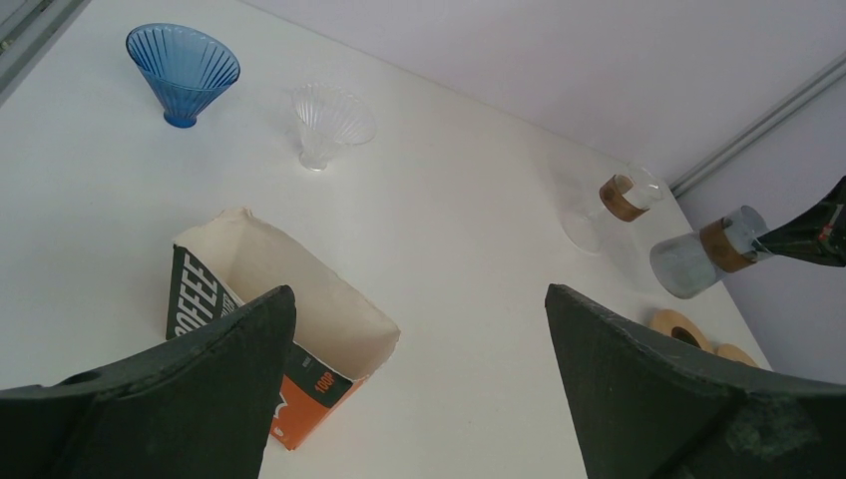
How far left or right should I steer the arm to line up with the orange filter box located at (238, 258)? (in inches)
Left: 5.0 in.

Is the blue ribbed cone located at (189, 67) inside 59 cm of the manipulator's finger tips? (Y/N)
Y.

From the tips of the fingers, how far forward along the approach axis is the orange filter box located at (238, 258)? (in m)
0.098 m.

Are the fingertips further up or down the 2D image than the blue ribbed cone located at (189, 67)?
Down.

